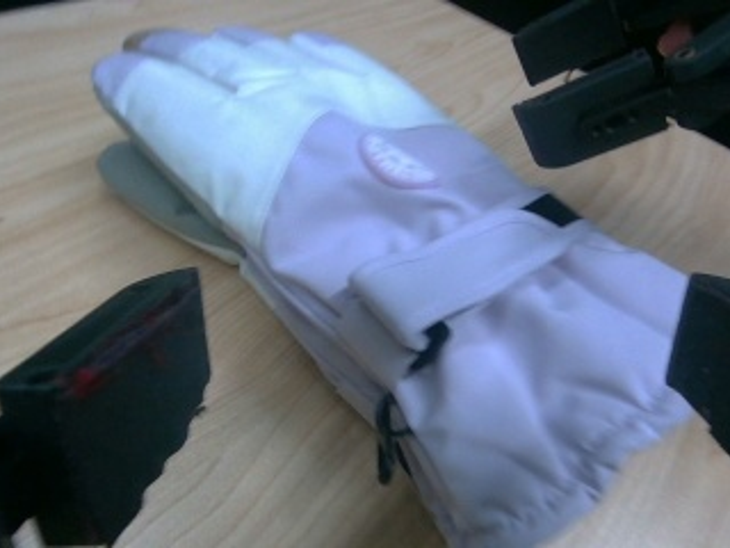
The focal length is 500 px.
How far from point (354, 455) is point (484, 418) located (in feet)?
0.225

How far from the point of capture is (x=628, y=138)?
14.5cm

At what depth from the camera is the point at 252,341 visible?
20.2cm

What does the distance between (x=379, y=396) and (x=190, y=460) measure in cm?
7.1

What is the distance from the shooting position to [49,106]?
11.23 inches

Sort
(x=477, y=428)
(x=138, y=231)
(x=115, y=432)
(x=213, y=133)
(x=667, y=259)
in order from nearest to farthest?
(x=115, y=432) < (x=477, y=428) < (x=213, y=133) < (x=138, y=231) < (x=667, y=259)

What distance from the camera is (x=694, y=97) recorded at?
0.418ft

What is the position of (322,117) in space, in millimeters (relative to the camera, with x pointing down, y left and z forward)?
(-54, 14, 172)

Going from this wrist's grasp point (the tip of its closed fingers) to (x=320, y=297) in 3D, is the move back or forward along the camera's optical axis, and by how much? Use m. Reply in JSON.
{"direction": "forward", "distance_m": 0.039}

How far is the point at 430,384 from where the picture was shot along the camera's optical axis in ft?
0.423

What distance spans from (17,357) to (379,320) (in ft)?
0.468

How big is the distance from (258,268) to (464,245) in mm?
71

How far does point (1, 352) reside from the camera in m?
0.188

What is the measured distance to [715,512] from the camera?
0.175 metres

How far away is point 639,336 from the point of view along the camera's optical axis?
0.440 ft

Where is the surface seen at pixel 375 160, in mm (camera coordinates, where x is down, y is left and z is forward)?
(-36, -4, 160)

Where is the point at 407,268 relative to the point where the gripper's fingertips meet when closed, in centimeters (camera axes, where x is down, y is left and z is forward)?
(-0.9, 0.4, 2.3)

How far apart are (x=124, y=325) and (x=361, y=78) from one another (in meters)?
0.164

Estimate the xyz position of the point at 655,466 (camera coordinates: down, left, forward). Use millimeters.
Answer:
(75, -112, 184)

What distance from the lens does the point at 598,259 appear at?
5.93 inches

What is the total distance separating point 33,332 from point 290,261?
0.113 m

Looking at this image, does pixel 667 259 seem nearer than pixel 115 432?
No

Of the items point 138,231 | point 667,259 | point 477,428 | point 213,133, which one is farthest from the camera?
point 667,259

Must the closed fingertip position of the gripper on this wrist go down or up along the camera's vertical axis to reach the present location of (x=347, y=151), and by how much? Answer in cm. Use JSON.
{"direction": "up", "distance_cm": 4.7}

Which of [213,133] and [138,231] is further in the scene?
[138,231]

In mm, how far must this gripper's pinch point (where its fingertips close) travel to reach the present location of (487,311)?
30
